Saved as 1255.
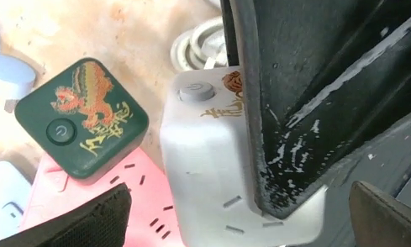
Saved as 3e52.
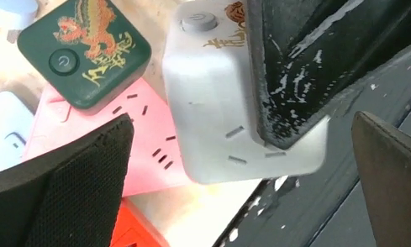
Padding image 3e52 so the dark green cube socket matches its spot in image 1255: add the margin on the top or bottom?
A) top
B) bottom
A

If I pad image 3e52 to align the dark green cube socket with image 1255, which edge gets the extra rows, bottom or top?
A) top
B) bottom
A

